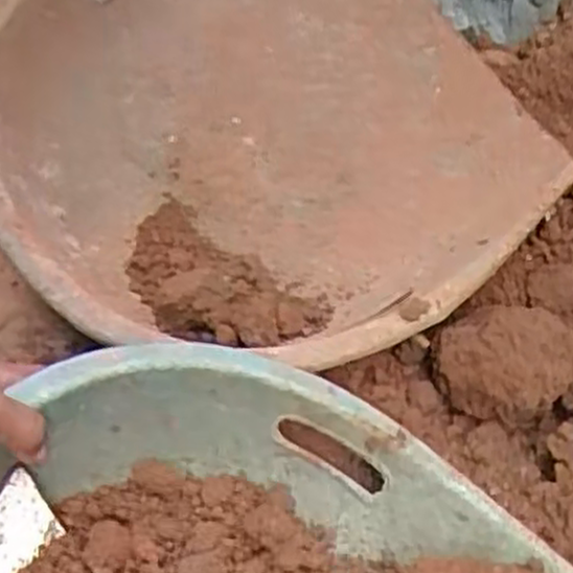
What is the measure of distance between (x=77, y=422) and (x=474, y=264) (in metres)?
0.308

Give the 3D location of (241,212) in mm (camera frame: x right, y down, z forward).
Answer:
(-40, -63, 755)

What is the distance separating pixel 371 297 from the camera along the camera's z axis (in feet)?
2.187

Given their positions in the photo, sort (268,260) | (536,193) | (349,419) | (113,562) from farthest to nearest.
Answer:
(268,260) > (536,193) > (349,419) > (113,562)

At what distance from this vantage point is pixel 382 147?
0.742m

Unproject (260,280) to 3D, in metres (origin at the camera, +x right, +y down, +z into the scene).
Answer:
(-0.022, -0.004, 0.714)

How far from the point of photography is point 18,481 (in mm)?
490

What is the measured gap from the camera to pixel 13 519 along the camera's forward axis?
48.4 centimetres

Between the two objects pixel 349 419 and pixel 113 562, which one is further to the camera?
pixel 349 419

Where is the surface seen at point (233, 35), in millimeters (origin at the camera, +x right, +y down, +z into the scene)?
(-47, -219, 778)

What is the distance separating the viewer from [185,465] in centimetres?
57.5

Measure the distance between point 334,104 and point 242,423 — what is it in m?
0.330

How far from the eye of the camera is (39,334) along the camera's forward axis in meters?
0.723

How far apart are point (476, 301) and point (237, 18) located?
334mm

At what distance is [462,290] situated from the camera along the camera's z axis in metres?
0.615

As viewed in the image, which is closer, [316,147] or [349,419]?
[349,419]

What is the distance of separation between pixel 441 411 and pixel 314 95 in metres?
0.310

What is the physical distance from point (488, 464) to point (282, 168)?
321 millimetres

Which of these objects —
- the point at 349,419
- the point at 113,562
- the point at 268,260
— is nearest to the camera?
the point at 113,562

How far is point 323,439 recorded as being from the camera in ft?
1.936

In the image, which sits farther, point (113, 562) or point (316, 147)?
point (316, 147)

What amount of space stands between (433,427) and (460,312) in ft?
0.318

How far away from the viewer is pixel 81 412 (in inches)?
20.34
